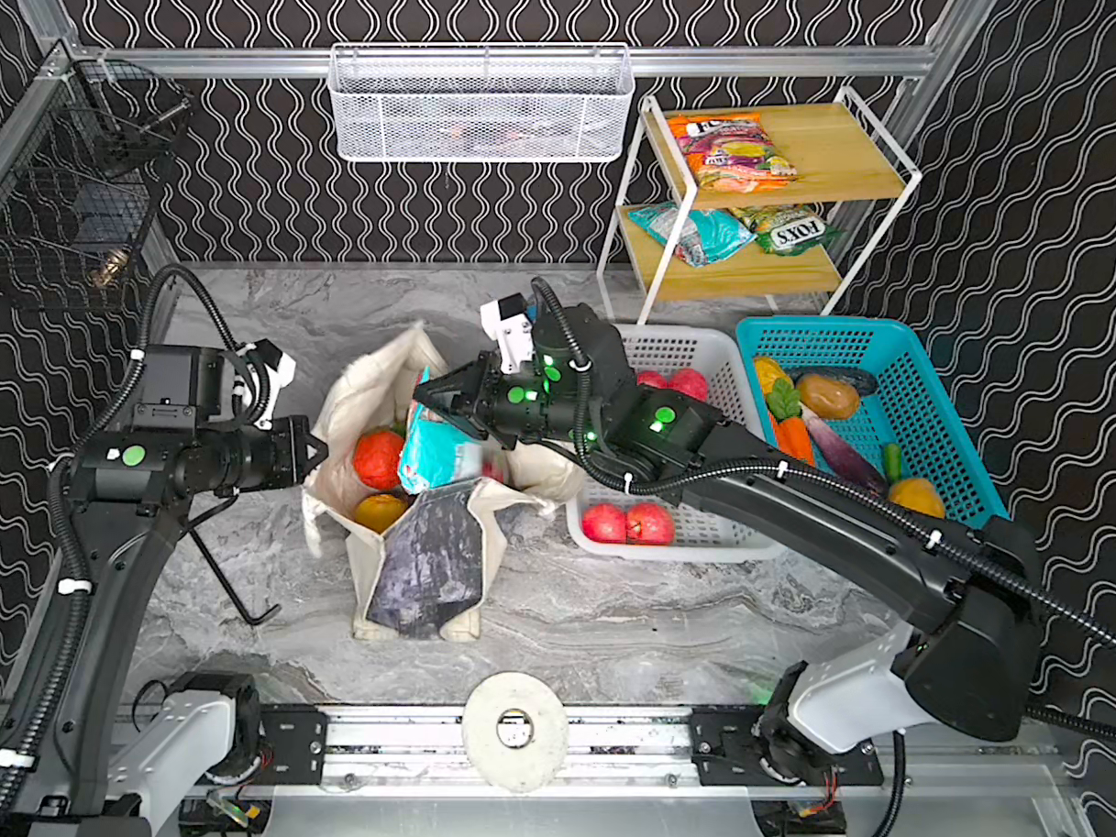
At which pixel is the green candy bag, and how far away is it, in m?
(790, 229), 1.022 m
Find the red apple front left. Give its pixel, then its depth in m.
(604, 523), 0.873 m
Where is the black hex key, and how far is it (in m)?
(252, 621), 0.850 m
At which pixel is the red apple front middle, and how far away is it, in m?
(648, 523), 0.864 m
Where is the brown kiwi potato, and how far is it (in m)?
(837, 402), 1.003 m
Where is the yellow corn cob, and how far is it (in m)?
(770, 370), 1.024 m
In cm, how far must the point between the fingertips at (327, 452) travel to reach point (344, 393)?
6.9
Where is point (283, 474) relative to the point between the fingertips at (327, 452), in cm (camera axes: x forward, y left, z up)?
-10.4, 2.1, -0.3
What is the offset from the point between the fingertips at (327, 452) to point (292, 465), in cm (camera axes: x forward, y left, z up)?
-10.9, 1.3, 0.6
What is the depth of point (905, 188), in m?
0.85
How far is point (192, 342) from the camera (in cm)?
113.4
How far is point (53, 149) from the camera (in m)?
0.94
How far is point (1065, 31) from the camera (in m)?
0.76
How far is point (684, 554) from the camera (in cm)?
88.8
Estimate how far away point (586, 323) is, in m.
0.55
